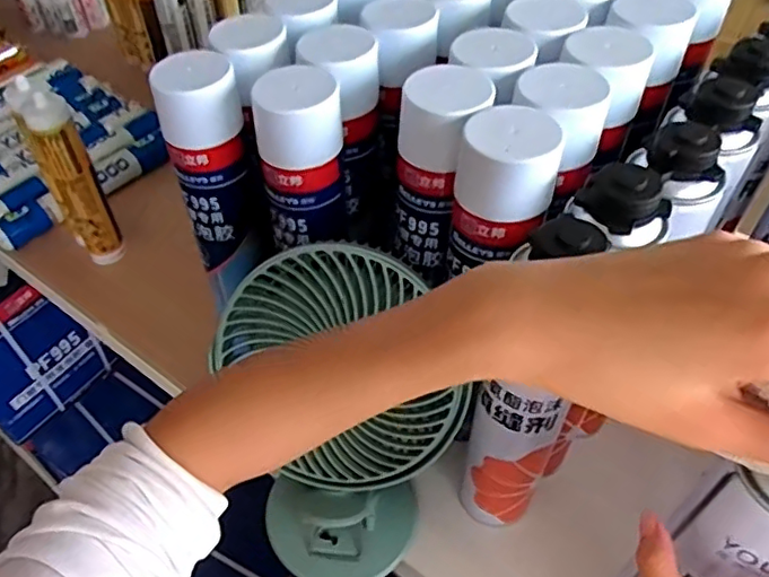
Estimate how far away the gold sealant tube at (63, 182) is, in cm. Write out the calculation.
Edges: (23, 75), (107, 264)
True span ≈ 25.3 cm
Span in pixels = sqrt((107 - 23)^2 + (264 - 75)^2) = 207 px
Focal length ≈ 640 px
Distance from the camera = focal length * true span / span in pixels = 640 * 25.3 / 207 = 78.2 cm
